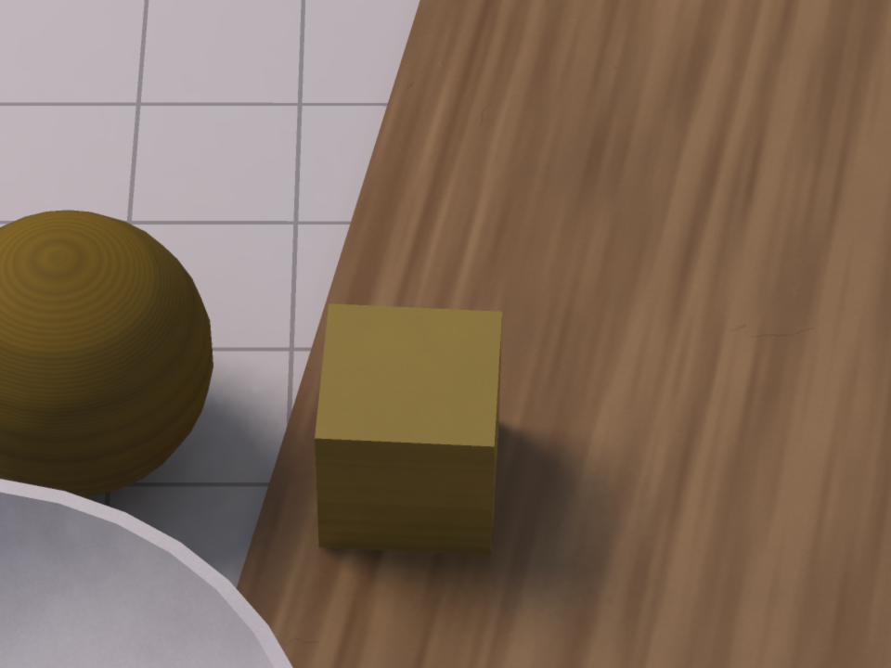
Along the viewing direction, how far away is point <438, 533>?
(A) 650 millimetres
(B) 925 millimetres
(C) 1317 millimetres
A
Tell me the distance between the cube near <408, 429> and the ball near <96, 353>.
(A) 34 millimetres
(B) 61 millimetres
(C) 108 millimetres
B
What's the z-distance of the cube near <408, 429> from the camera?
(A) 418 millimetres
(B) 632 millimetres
B
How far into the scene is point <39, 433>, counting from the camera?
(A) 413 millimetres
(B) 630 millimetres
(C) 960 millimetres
B
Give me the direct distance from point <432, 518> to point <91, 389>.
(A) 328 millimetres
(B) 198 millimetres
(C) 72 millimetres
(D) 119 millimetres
C
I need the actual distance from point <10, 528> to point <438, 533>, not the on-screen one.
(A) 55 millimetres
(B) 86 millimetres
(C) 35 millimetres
B
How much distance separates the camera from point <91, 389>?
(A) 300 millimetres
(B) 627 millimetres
B
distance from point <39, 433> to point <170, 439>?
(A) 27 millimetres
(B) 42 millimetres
A
